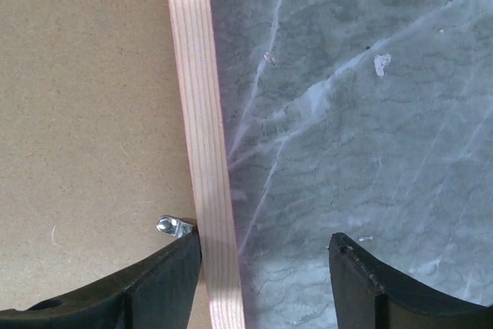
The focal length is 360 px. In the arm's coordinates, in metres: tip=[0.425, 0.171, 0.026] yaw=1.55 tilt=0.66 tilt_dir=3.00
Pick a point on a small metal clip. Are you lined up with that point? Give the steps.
Small metal clip: at (172, 226)
Where the gripper would land if lowered vertically: (261, 226)
Gap right in the picture ≈ -0.041 m
Gap up in the picture ≈ 0.002 m
Picture right, in the arm's axes = (cos(yaw), sin(yaw)) = (cos(1.55), sin(1.55)) = (0.021, 1.000)
Picture up, in the arm's axes = (-sin(yaw), cos(yaw)) = (-1.000, 0.021)
Move = gap right × picture right + gap up × picture up = -0.041 × (0.021, 1.000) + 0.002 × (-1.000, 0.021) = (-0.003, -0.041) m
Goal = tip + move = (0.425, 0.171) + (-0.003, -0.041) = (0.422, 0.130) m
Length of the move = √((-0.003)² + (-0.041)²) = 0.041 m
Lined up (within 0.02 m)? 0.041 ≥ 0.02, so no
